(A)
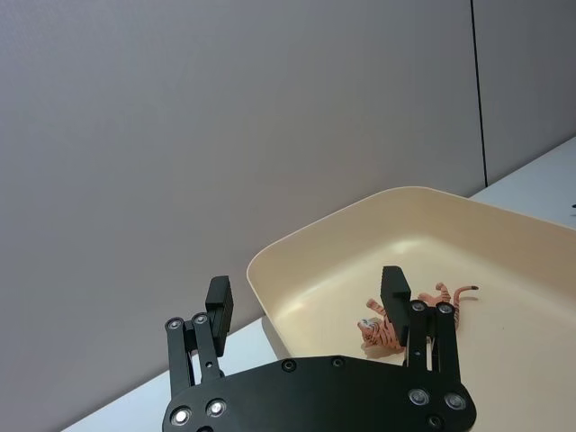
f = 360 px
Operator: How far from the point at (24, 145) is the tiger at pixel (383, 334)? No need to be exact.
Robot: 34 cm
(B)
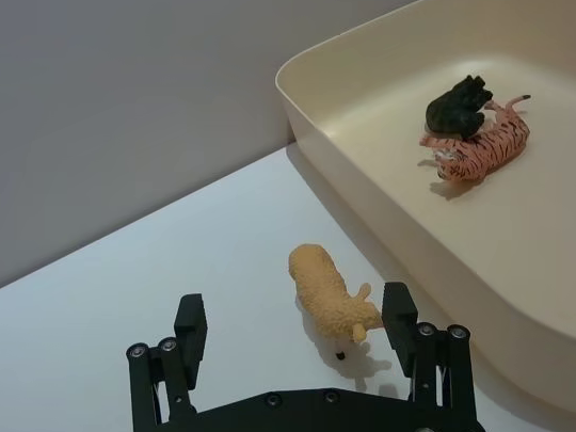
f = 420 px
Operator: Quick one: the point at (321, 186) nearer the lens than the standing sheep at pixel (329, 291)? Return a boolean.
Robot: False
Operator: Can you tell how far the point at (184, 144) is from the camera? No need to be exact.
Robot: 38 cm
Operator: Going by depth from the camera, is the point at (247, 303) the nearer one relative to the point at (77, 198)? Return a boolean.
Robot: True
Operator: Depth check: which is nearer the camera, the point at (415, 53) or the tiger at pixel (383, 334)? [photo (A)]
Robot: The tiger at pixel (383, 334)
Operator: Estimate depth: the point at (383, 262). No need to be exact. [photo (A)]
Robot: 45 cm
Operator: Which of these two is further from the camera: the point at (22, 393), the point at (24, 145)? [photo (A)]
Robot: The point at (22, 393)
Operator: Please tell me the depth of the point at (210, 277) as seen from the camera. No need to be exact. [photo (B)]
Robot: 32 cm
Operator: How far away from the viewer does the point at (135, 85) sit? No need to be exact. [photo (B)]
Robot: 33 cm
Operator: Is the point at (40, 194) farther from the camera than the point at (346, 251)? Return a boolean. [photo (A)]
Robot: False
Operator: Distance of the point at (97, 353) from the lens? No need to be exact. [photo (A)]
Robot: 35 cm
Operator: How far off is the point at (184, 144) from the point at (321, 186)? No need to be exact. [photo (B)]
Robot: 13 cm
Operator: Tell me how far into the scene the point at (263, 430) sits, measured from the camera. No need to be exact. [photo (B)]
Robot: 11 cm
